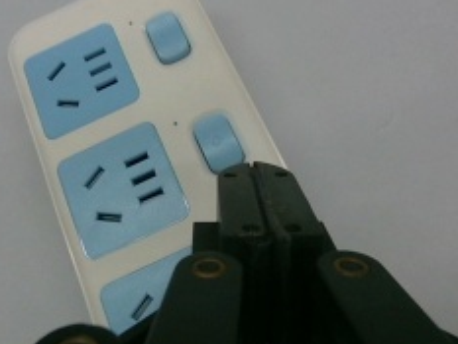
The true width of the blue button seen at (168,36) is 11 millimeters.
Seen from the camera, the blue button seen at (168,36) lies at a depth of 142 millimeters.
